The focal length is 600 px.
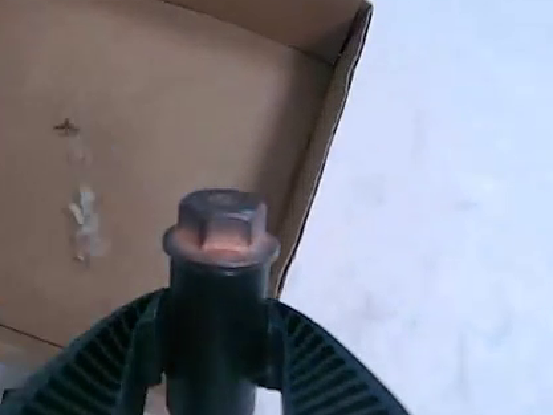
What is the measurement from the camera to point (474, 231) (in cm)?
23.2

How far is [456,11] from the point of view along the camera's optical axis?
251mm

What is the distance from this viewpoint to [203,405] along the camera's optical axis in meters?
0.123

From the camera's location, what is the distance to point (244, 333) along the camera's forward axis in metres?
0.118

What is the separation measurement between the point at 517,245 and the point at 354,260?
6.2 cm

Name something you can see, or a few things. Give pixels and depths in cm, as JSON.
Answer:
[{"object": "sleeved bolt", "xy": [222, 244], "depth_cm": 11.3}]

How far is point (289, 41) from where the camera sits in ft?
0.774

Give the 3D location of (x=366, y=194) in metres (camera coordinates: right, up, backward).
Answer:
(0.034, 0.005, -0.231)

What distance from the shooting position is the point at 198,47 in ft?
0.771

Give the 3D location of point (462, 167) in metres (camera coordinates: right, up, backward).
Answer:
(0.071, 0.015, -0.237)

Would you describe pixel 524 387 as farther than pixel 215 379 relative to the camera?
Yes

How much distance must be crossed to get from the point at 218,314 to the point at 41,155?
13.7 cm

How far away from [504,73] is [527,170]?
4.0 cm

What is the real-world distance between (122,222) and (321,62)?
99 millimetres

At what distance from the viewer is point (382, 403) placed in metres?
0.095

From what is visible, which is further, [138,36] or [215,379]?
[138,36]

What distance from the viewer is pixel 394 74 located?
0.796ft

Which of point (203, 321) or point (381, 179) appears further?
point (381, 179)
